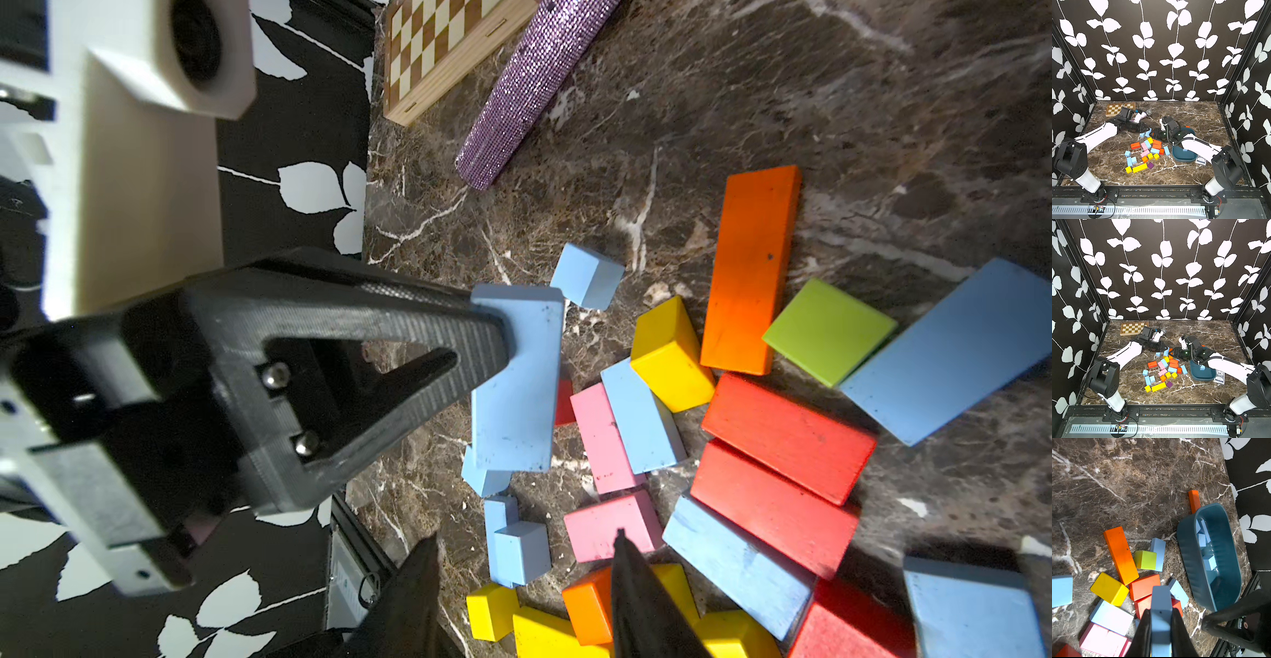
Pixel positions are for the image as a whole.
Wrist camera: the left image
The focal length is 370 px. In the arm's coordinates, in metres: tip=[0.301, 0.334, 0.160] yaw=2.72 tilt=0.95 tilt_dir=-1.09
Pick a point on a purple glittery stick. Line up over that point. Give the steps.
Purple glittery stick: pixel (530, 85)
Going straight down, the gripper lands at: (720, 461)
Gap right in the image ≈ -0.112 m
Gap up in the image ≈ 0.231 m
Image right, in the arm's axes = (cos(yaw), sin(yaw)) = (cos(2.72), sin(2.72)) = (-0.912, 0.409)
Image up, in the arm's axes = (-sin(yaw), cos(yaw)) = (-0.409, -0.912)
Move = gap right × image right + gap up × image up = -0.112 × (-0.912, 0.409) + 0.231 × (-0.409, -0.912) = (0.008, -0.256) m
Goal = tip + move = (0.301, 0.334) + (0.008, -0.256) = (0.309, 0.078) m
Distance to move = √(0.008² + (-0.256)²) = 0.256 m
Lined up to begin with (within 0.02 m)? 0.256 ≥ 0.02, so no
